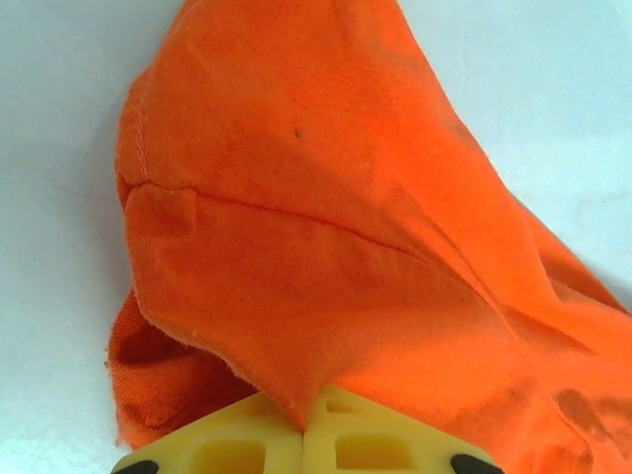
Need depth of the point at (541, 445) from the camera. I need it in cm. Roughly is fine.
about 24 cm

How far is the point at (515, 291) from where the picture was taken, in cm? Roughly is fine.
about 20 cm

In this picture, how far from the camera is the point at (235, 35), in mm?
about 135 mm

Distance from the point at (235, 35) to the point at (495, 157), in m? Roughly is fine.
about 0.14 m

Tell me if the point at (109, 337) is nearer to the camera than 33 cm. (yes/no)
yes

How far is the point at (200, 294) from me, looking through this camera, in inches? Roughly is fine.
about 5 in

